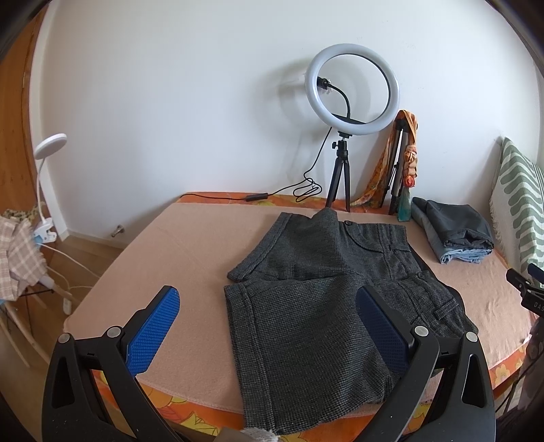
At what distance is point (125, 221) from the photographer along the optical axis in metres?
0.825

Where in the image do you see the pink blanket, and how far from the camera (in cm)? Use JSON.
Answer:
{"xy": [163, 244], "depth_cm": 42.3}

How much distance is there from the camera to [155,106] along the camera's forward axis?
54.1 cm

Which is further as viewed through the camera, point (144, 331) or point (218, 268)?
point (218, 268)

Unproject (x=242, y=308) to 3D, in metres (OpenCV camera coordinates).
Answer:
(-0.037, 0.117, 0.274)

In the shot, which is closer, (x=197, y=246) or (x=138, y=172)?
(x=197, y=246)

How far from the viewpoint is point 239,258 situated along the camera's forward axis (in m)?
0.397

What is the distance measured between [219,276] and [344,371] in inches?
10.04

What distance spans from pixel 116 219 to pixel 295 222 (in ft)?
2.889

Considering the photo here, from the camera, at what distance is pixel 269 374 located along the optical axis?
0.641 ft

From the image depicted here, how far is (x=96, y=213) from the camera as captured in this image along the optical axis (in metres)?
0.832

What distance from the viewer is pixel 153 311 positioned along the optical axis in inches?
3.01

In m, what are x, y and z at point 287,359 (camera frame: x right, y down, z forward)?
(0.023, 0.160, 0.211)

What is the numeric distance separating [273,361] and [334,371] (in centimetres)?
7.4

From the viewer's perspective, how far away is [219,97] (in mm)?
519

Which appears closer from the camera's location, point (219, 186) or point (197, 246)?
point (197, 246)

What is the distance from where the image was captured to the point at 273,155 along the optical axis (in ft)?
1.964

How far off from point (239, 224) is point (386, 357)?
1.492 ft
